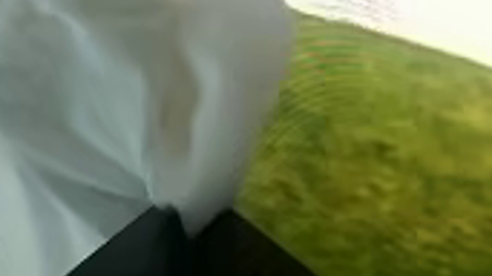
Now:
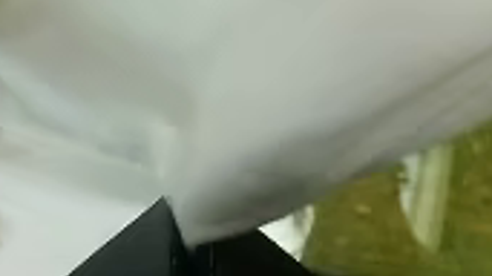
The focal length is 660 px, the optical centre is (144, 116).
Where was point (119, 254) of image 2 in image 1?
on the gripper
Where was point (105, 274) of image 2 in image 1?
on the gripper
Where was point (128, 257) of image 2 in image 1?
on the gripper
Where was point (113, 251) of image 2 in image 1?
on the gripper
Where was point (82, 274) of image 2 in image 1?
on the gripper
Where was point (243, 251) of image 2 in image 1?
on the gripper
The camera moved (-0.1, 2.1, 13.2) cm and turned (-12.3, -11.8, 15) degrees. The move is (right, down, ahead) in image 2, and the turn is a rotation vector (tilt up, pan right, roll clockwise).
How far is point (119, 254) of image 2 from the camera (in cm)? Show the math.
Match in image 1: it moves with the camera, so can't triangulate
Estimated depth ~ 12.4 cm
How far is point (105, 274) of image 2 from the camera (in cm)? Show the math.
Match in image 1: it moves with the camera, so can't triangulate
Estimated depth ~ 11.4 cm
